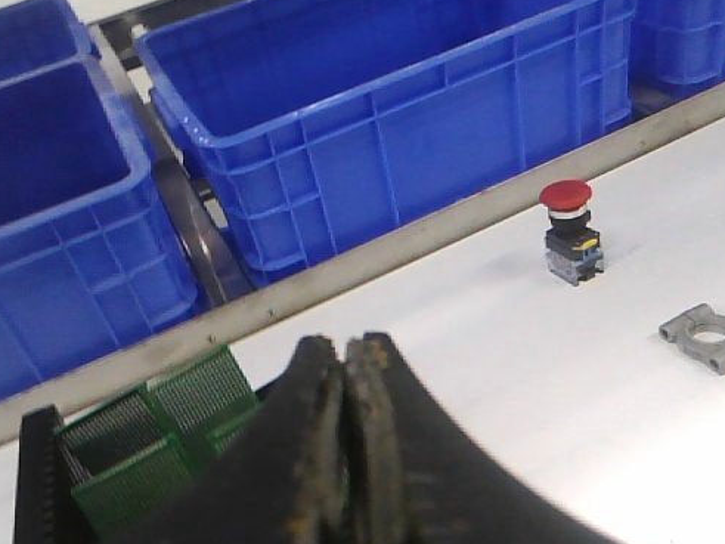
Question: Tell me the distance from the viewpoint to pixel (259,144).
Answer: 55.3 cm

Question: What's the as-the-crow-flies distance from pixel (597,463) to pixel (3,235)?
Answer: 41.0 cm

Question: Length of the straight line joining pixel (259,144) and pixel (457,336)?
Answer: 21.3 cm

